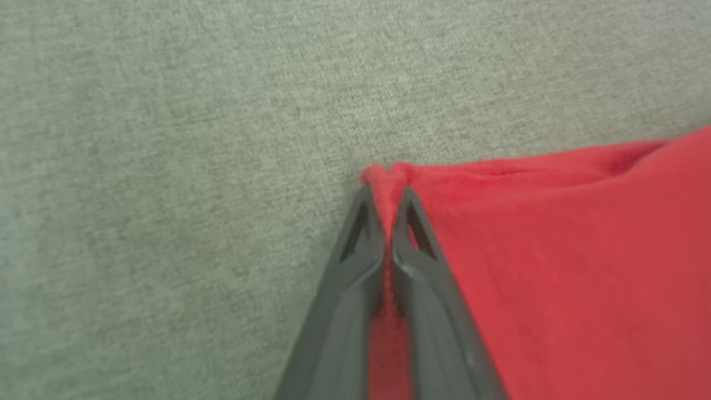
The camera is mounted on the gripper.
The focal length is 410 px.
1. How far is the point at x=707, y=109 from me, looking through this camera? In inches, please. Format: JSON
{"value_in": 5.4}
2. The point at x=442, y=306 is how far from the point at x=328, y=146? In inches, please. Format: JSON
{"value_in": 2.1}
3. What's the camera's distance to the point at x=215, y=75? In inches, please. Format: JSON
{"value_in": 4.2}
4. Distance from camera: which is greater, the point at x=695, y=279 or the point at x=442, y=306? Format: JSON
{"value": "point at x=695, y=279"}
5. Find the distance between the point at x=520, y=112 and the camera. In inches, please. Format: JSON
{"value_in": 4.7}
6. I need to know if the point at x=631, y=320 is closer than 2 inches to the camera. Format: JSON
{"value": false}
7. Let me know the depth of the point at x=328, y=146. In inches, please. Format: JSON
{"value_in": 4.1}
